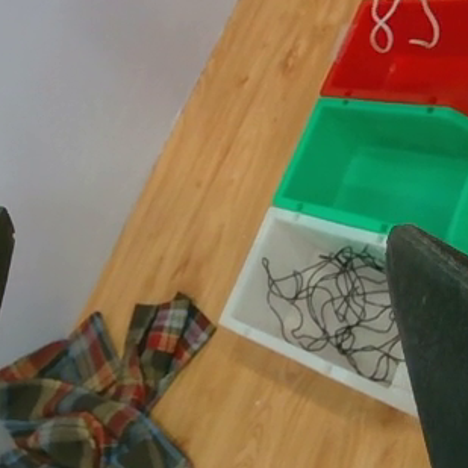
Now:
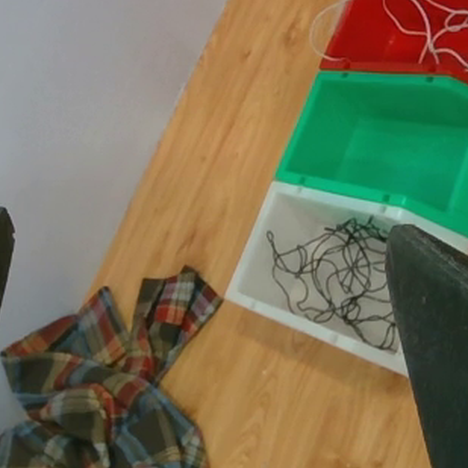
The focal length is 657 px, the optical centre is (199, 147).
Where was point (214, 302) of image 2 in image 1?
[207, 329]
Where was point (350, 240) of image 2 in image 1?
[346, 267]
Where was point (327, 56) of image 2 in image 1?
[328, 83]
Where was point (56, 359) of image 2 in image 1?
[45, 386]
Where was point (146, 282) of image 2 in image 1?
[138, 308]
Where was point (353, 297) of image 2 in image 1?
[348, 326]
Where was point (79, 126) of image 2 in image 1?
[74, 149]
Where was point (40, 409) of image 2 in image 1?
[27, 437]
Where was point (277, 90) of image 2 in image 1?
[274, 116]
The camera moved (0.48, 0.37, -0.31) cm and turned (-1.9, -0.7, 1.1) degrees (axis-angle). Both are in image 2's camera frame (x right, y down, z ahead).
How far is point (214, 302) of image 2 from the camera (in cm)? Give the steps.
Match in image 1: (207, 329)
Lens distortion: small
Without the rotation = (207, 329) rotated by (1.9, 0.7, -1.1) degrees = (218, 306)
Shift in x = 218 - 214 = 4 px, too small to triangulate
Depth by eye ≈ 70.6 cm
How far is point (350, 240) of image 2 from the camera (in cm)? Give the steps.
Match in image 1: (346, 267)
Lens distortion: small
Without the rotation = (346, 267) rotated by (1.9, 0.7, -1.1) degrees = (356, 242)
Shift in x = 356 - 350 = 6 px, too small to triangulate
Depth by eye ≈ 61.2 cm
